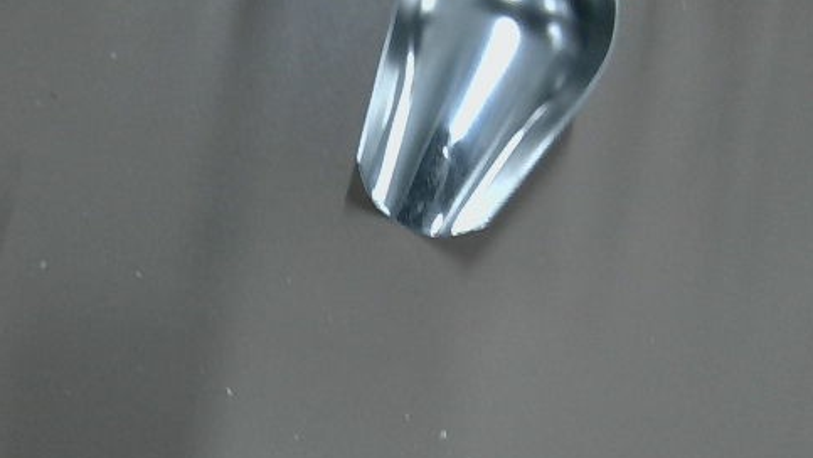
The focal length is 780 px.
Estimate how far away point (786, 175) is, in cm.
39.3
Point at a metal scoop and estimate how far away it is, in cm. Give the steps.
Pixel: (502, 31)
Endpoints: (393, 24), (589, 89)
Apparent size = √((589 − 393)² + (89 − 24)²) = 206 px
Actual size ≈ 9.4 cm
Depth = focal length × actual size / apparent size = 780 × 9.4 / 206 = 35.6 cm
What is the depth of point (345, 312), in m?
0.370
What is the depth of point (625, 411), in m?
0.377
